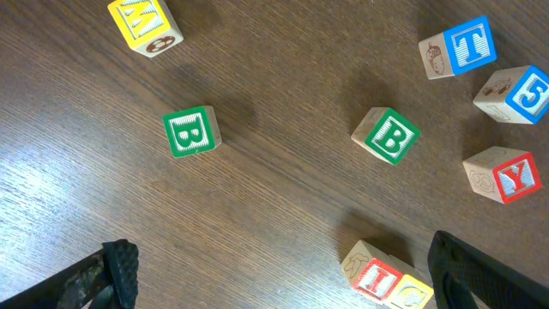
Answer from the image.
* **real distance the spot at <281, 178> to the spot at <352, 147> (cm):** 6.3
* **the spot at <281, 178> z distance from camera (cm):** 22.6
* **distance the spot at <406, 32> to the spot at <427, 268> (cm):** 18.5
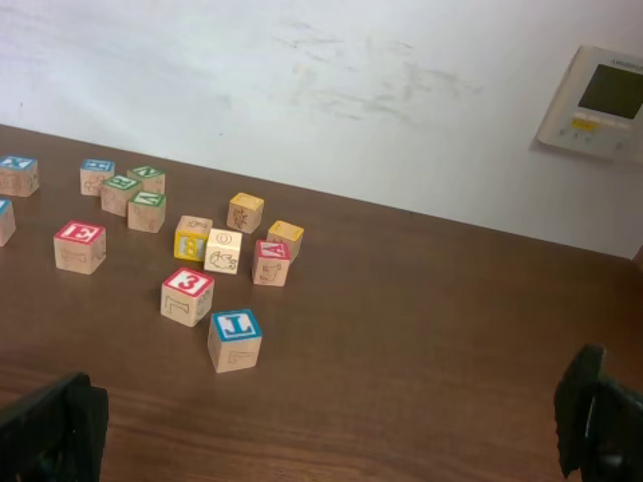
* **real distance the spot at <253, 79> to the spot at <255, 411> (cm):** 41.5
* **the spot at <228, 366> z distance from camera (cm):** 30.7
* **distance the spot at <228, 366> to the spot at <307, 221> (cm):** 26.2
